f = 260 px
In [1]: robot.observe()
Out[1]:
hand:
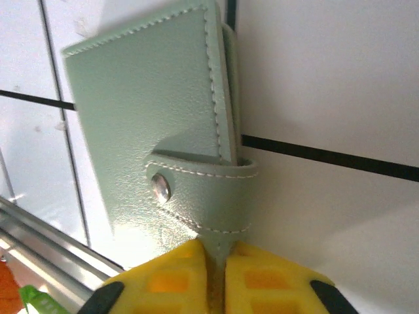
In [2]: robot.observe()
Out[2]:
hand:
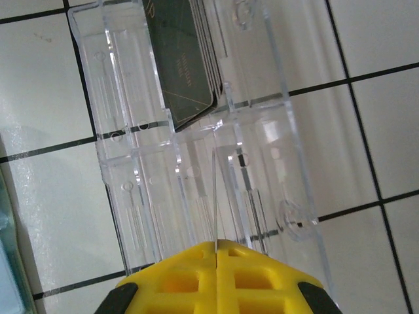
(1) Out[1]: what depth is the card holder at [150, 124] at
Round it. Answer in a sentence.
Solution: The picture puts the card holder at [150, 124] at a depth of 0.09 m.
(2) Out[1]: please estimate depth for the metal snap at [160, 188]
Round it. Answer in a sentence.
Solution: The metal snap at [160, 188] is at a depth of 0.09 m.
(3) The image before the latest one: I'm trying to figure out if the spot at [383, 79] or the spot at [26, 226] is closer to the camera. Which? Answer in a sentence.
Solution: The nearer to the camera, of the spot at [383, 79] and the spot at [26, 226], is the spot at [383, 79].
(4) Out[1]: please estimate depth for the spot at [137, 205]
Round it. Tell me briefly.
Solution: The spot at [137, 205] is at a depth of 0.11 m.
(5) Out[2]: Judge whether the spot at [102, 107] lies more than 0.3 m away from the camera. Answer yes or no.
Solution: No
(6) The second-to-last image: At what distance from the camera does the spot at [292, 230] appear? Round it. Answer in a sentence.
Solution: The estimated depth of the spot at [292, 230] from the camera is 0.09 m.
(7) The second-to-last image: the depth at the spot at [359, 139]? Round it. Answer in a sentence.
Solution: The distance between the lens and the spot at [359, 139] is 0.07 m.
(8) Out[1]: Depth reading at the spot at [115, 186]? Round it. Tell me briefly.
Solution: The scene depth at the spot at [115, 186] is 0.11 m.
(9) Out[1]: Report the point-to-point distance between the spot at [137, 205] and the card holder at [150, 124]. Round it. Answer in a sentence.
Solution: As the crow flies, the spot at [137, 205] to the card holder at [150, 124] is 0.04 m.
